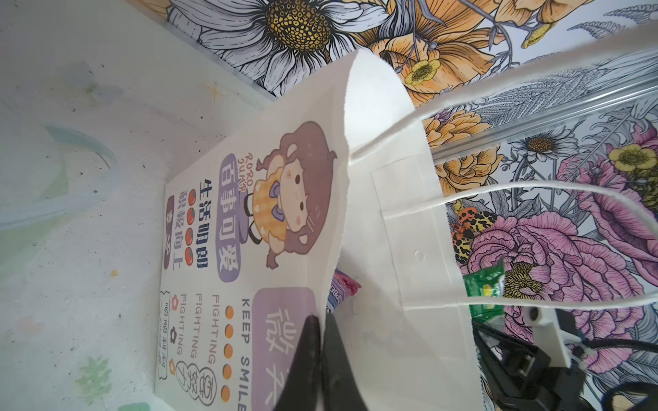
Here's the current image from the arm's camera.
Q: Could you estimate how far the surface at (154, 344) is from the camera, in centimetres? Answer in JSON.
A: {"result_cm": 24}
